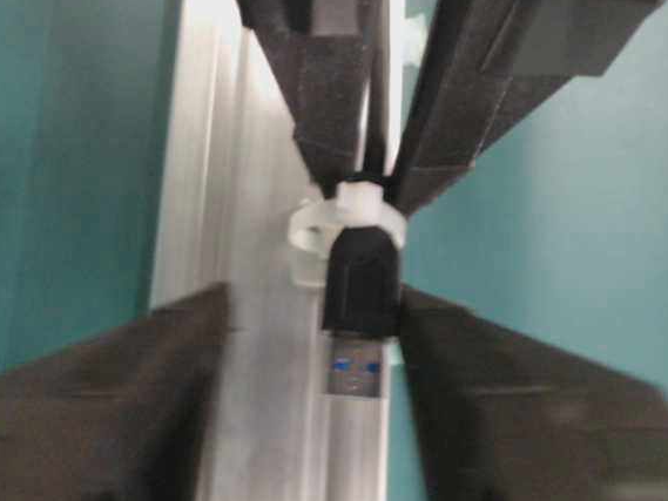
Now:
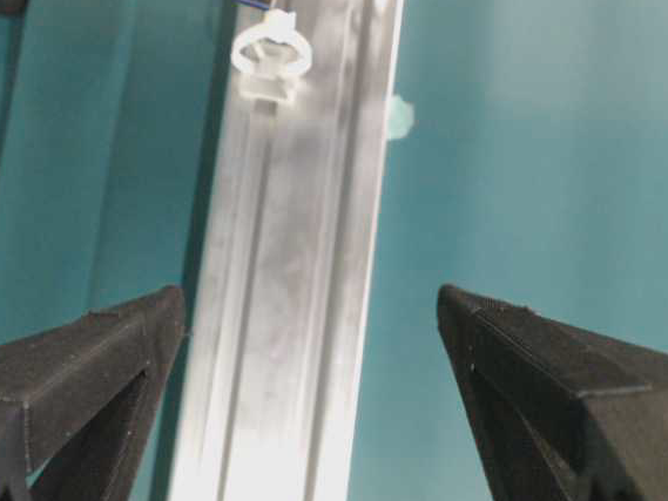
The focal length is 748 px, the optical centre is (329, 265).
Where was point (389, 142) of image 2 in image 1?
out of view
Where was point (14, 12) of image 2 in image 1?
out of view
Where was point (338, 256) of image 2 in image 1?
out of view
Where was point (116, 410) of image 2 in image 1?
on the gripper
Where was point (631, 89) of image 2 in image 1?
out of view
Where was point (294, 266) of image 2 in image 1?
out of view
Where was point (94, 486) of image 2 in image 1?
on the gripper
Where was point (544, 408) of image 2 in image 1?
on the gripper
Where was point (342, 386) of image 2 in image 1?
out of view
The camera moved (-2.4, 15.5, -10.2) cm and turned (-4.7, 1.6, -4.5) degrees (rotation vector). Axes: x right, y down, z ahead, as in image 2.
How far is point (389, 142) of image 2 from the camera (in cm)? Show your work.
Match in image 1: out of view, so can't triangulate
Estimated depth ≈ 29.9 cm
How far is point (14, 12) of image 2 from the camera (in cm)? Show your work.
Match in image 1: out of view, so can't triangulate
Estimated depth ≈ 29.2 cm
